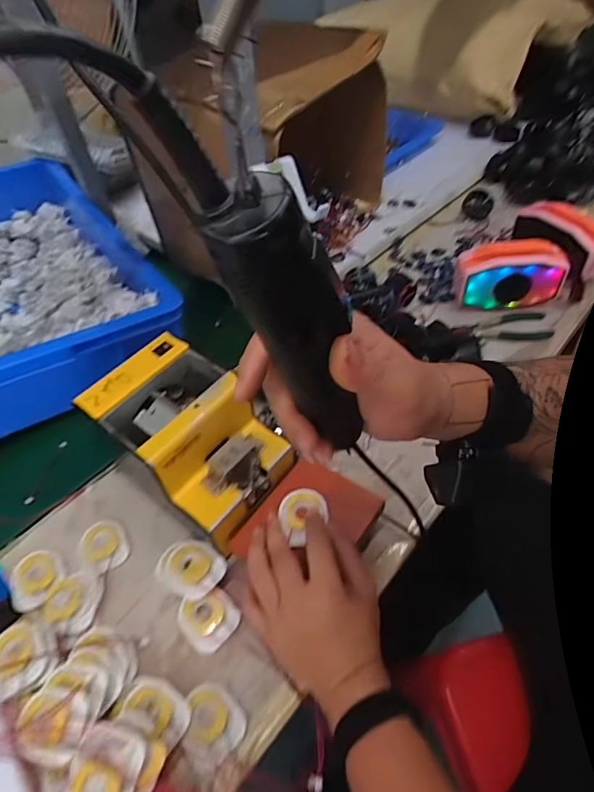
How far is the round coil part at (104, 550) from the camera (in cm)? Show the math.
Opposite edges: (80, 557), (126, 534)
Actual size ≈ 5.7 cm
Size in pixels = √((126 - 80)² + (557 - 534)²) = 51 px
Focal length ≈ 460 px
Distance from the camera = focal length × actual size / size in pixels = 460 × 5.7 / 51 = 51.4 cm
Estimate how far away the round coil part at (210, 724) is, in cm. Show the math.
Opposite edges: (214, 683), (214, 766)
Actual size ≈ 7.1 cm
Size in pixels = 766 - 683 = 83 px
Distance from the camera = focal length × actual size / size in pixels = 460 × 7.1 / 83 = 39.3 cm
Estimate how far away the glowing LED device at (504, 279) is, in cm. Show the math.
Opposite edges: (453, 278), (569, 269)
Actual size ≈ 17.4 cm
Size in pixels = √((569 - 453)² + (278 - 269)²) = 116 px
Distance from the camera = focal length × actual size / size in pixels = 460 × 17.4 / 116 = 69.0 cm
